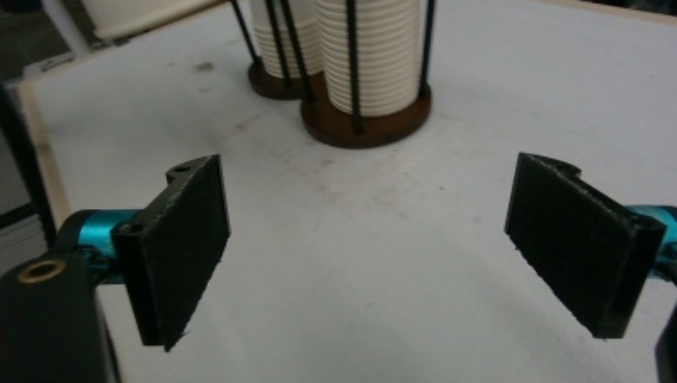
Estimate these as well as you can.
[request] At what distance from the camera does pixel (575, 31) appear? [cm] Answer in JSON.
[reply] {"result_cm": 35.7}
[request] What's the camera's distance to pixel (465, 96)? [cm] Answer in JSON.
[reply] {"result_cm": 30.4}
[request] What is the distance between pixel (575, 31) and pixel (159, 310), measured point to point? [cm] Answer in JSON.
[reply] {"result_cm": 42.8}
[request] Which is the more distant of pixel (191, 99) and pixel (138, 254)? Answer in JSON.
[reply] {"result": "pixel (191, 99)"}
[request] What is the direct line distance between pixel (191, 99) and pixel (465, 96)? [cm] Answer in JSON.
[reply] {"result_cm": 25.9}
